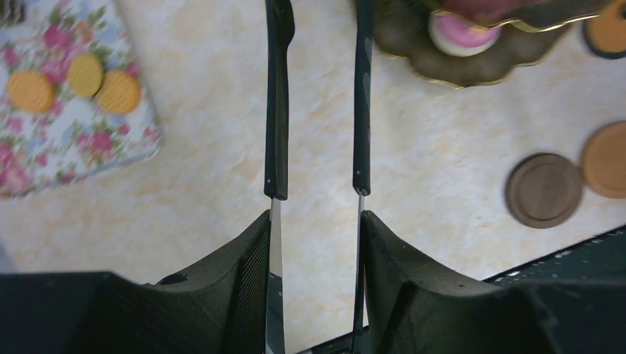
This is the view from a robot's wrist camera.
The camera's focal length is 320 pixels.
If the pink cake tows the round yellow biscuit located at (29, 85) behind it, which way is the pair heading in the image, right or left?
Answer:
Right.
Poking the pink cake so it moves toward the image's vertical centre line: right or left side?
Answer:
Right.
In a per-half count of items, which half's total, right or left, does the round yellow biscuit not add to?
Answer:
Right.
